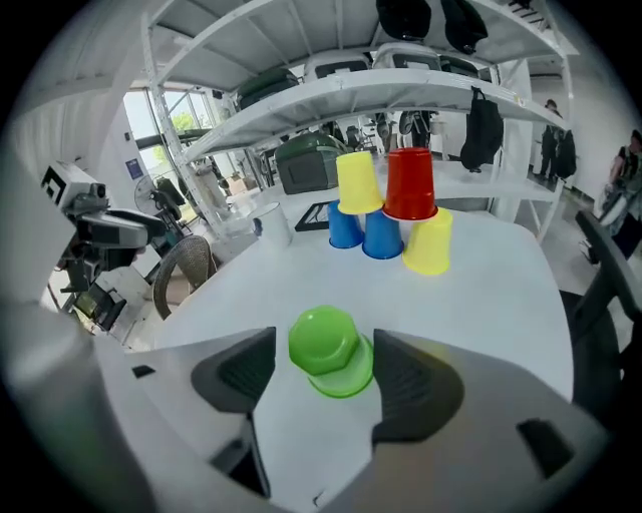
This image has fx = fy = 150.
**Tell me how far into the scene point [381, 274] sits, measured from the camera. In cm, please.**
21.4 cm.

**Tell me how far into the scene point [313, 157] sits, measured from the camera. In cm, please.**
53.6 cm.

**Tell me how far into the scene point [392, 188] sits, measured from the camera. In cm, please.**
16.2 cm.

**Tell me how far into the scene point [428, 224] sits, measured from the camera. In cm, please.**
16.3 cm.

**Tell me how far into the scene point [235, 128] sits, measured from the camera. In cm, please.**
37.0 cm.

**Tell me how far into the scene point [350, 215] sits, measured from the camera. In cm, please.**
25.4 cm.

